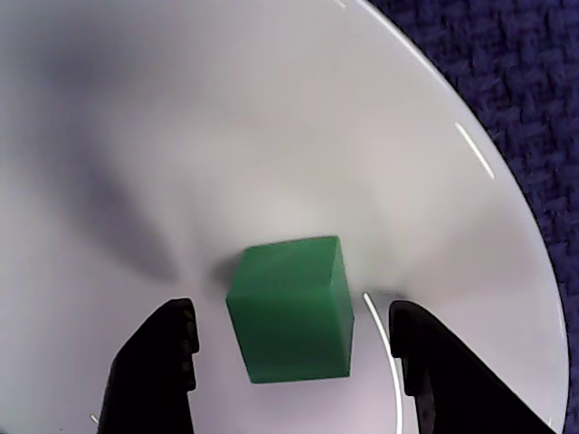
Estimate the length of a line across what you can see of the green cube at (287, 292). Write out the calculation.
Actual size ≈ 2.7 cm
Opposite edges: (280, 242), (300, 380)
Apparent size = √((300 - 280)² + (380 - 242)²) = 139 px
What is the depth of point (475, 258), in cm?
9.8
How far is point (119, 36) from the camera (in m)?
0.083
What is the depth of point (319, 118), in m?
0.088
